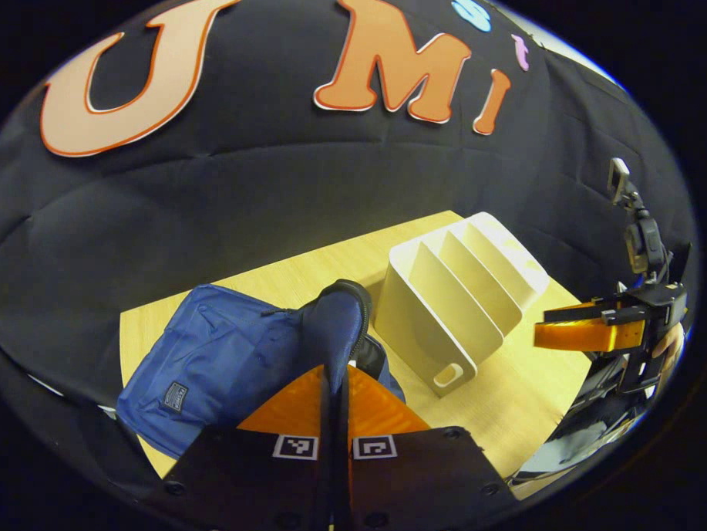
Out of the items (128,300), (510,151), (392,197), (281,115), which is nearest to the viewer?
(281,115)

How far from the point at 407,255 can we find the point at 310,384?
0.329 m

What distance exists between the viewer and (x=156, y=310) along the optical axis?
39.9 cm

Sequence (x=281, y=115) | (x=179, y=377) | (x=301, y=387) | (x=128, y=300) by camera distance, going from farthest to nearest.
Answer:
(x=128, y=300) > (x=281, y=115) > (x=179, y=377) > (x=301, y=387)

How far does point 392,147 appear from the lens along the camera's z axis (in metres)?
0.482

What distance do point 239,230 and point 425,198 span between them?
0.570 m

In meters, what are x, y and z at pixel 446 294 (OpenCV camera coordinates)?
(0.159, 0.055, 0.396)

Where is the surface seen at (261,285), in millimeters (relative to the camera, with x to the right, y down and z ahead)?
(-201, 51, 513)

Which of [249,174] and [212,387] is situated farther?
[249,174]

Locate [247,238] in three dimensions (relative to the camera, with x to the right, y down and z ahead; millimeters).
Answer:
(-211, -64, 459)

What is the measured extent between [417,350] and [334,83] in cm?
49.7

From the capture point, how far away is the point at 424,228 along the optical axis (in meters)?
0.775

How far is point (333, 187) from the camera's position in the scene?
48.9 centimetres

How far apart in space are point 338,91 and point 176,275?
493mm

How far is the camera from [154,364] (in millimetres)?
241

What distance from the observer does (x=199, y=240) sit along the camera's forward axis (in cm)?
38.8

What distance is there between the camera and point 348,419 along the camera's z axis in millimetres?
81

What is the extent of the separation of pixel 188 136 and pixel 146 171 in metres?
0.086

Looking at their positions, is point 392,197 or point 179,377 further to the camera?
point 392,197

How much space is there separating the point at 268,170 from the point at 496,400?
24.94 inches

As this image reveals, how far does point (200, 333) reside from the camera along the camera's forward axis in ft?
1.006

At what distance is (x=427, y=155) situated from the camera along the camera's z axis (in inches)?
22.59
